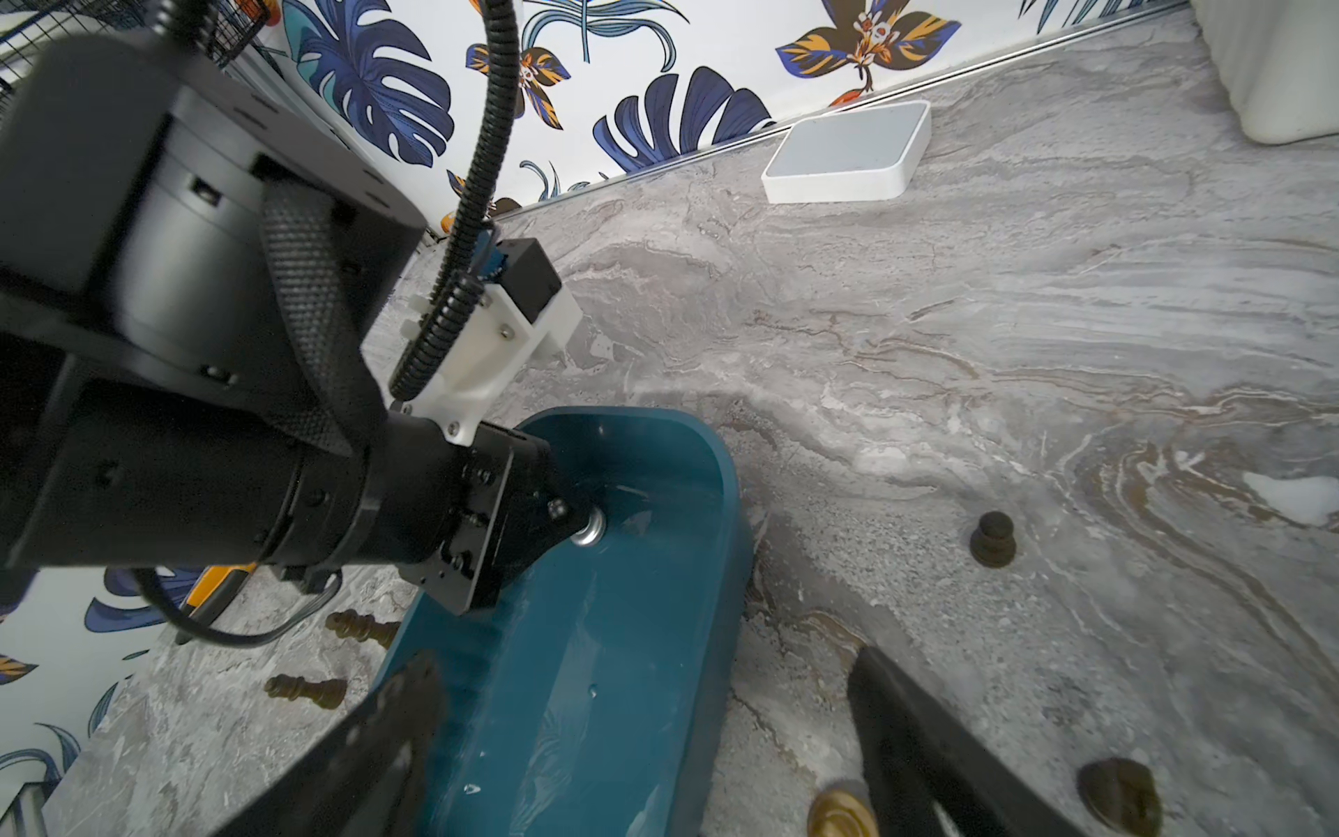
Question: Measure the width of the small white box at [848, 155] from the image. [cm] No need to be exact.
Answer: Close to 11 centimeters.

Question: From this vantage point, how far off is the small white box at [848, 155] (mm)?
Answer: It's roughly 341 millimeters from the lens.

